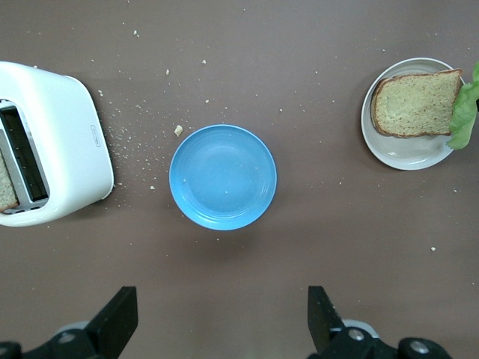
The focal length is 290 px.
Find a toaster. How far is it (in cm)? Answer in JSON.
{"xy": [54, 149], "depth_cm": 39.6}
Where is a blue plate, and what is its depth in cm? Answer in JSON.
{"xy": [221, 168], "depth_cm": 55.1}
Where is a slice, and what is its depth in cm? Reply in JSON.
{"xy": [412, 105], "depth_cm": 51.0}
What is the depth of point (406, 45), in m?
0.519
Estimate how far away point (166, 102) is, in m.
0.533
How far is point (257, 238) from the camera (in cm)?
58.4
